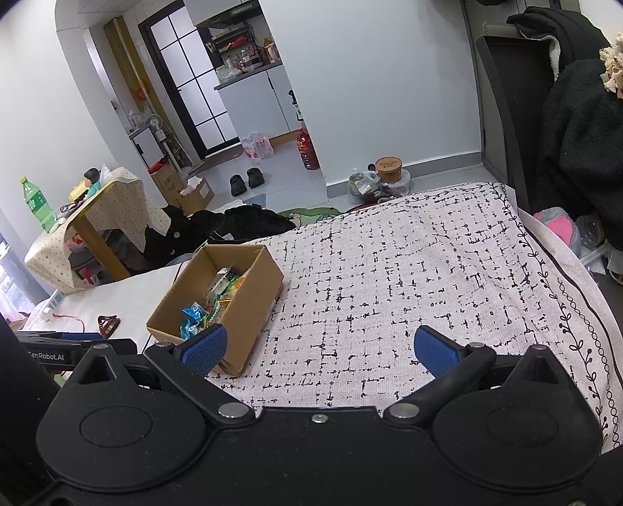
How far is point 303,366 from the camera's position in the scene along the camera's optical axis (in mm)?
388

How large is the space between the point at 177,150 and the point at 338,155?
2.308 metres

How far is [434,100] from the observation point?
1.236m

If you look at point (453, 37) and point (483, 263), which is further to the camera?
point (453, 37)

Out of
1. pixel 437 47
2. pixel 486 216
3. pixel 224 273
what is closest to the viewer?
pixel 486 216

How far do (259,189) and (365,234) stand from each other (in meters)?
1.574

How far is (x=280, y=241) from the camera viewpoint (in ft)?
2.044

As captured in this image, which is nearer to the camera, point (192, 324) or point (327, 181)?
point (192, 324)

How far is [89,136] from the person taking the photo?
120.7 centimetres

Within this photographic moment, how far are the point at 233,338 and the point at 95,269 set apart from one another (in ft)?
4.712

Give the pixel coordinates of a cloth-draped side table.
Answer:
(101, 202)

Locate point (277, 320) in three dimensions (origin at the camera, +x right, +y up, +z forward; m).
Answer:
(-0.071, -0.107, 0.474)

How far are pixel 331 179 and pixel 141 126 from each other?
89.53 inches

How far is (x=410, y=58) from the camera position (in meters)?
1.101

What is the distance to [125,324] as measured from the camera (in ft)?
1.970

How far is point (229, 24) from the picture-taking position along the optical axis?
2.067m

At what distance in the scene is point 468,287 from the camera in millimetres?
373

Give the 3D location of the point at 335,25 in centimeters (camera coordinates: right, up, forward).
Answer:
(6.6, 105.9, 102.0)
